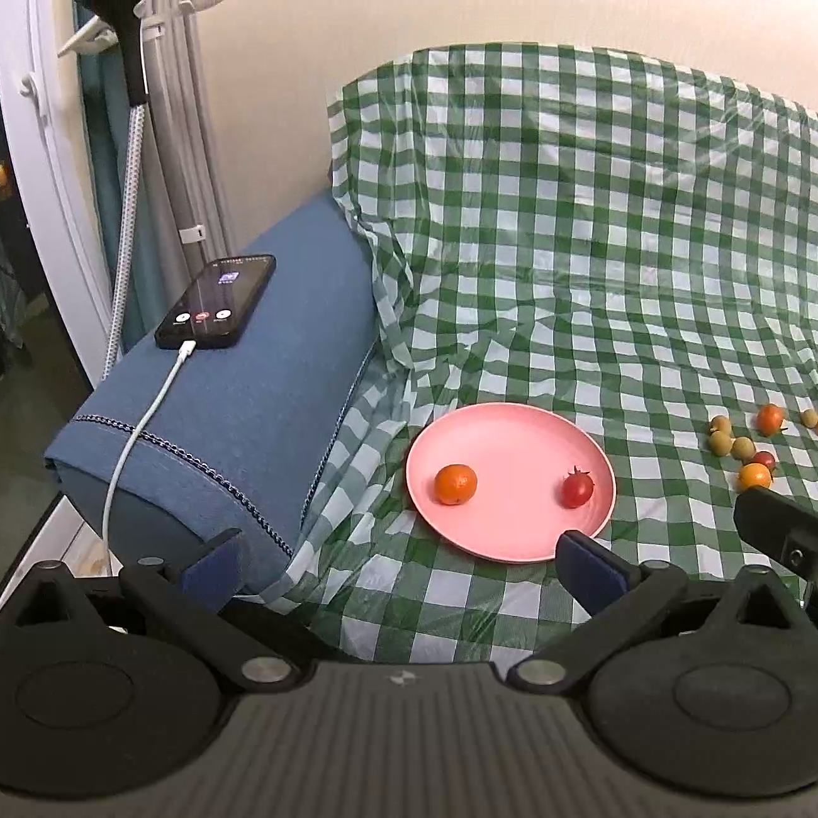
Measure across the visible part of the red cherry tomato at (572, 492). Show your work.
Actual span ~ 3.8 cm
Edge pixels: (561, 505), (590, 475)
Span in the image = sqrt((590 - 561)**2 + (505 - 475)**2) = 42 px
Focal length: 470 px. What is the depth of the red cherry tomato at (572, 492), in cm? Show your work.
Distance from the camera = focal length * actual span / span in the image = 470 * 3.8 / 42 = 42.5 cm
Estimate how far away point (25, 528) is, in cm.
79.3
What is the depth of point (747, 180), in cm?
57.2
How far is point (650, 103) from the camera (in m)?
0.558
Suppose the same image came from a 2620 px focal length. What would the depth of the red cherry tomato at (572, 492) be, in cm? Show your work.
Distance from the camera = focal length * actual span / span in the image = 2620 * 3.8 / 42 = 237.0 cm
